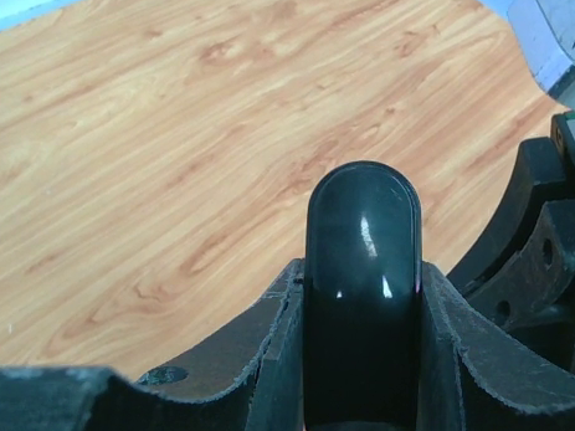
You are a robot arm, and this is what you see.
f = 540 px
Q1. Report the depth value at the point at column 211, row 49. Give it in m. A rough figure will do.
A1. Somewhere near 0.62 m.

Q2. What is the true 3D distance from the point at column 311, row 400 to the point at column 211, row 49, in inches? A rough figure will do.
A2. Roughly 22 in.

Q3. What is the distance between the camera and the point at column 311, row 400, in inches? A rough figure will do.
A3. It's about 5 in away.

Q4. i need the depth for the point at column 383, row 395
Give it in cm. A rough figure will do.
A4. 12 cm, roughly.

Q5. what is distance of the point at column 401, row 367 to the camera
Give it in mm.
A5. About 122 mm from the camera.

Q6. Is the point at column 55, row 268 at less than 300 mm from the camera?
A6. No.

